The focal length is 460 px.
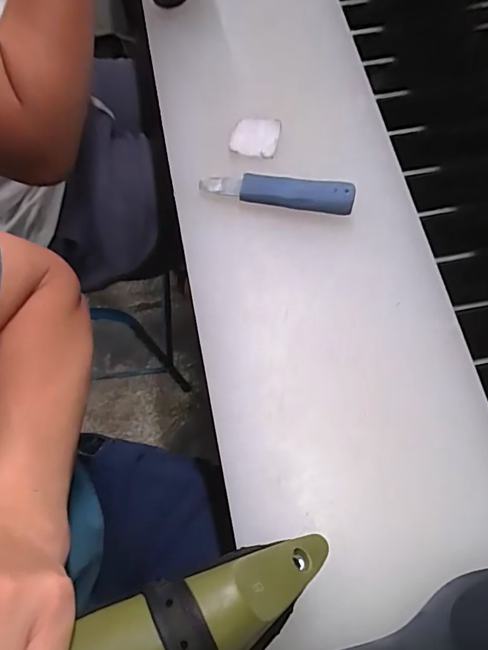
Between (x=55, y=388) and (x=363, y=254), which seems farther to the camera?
(x=363, y=254)

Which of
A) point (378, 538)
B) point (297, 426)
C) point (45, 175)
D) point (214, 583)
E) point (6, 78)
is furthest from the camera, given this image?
point (45, 175)

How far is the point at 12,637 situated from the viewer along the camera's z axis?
0.170 meters

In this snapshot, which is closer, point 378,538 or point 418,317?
point 378,538

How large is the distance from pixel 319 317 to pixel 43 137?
0.300 m

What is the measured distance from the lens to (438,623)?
0.312 metres

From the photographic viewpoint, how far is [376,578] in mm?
332

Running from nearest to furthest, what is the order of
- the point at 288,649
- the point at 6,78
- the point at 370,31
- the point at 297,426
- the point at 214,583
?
the point at 214,583 → the point at 288,649 → the point at 297,426 → the point at 6,78 → the point at 370,31

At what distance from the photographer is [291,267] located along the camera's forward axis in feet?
1.515

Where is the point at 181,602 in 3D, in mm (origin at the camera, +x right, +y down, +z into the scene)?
(-30, 133, 202)

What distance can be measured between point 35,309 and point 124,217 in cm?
40.2

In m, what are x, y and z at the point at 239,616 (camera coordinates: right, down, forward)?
(-0.002, 0.140, 0.203)

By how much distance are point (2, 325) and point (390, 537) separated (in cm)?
34.0

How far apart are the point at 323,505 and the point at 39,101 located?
425mm

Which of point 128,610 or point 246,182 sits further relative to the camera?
point 246,182

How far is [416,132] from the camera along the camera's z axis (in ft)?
2.079

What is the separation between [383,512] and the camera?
14.06 inches

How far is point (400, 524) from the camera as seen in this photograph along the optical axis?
0.351m

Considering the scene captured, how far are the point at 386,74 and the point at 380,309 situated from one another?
46.3cm

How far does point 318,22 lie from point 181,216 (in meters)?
0.374

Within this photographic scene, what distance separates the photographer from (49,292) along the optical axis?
15.14 inches

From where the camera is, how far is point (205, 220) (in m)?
0.504

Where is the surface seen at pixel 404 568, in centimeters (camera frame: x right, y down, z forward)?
(12.7, 19.2, 33.3)
